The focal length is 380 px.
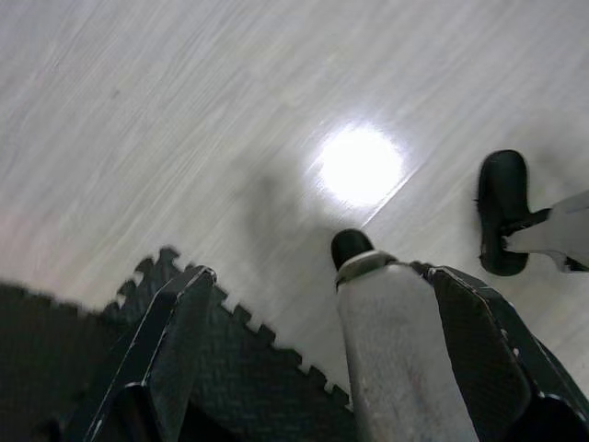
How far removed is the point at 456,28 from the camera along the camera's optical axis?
1.843 ft

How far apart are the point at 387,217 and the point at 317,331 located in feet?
0.696

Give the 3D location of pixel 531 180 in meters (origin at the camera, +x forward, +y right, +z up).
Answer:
(0.565, 0.356, 0.059)

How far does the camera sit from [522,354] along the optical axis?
7.1cm

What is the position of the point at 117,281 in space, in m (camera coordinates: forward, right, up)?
(0.615, -0.297, -0.102)

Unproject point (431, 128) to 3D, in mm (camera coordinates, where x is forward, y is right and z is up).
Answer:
(573, 206, 140)

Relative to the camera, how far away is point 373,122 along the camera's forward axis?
57.9 cm

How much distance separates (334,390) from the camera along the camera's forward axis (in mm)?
575

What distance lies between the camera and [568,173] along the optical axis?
56.1 centimetres

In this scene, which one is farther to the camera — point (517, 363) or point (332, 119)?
point (332, 119)

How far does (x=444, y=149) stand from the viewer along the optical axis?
0.574 m

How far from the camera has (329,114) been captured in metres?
0.583

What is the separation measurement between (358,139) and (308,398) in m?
0.403

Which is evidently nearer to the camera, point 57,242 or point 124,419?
point 124,419

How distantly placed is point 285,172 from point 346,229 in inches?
5.17

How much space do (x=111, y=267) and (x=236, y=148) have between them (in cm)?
28.6

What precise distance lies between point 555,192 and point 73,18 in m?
0.817

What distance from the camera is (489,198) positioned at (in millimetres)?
561

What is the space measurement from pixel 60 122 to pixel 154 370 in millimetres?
695

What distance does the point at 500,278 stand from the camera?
22.70 inches
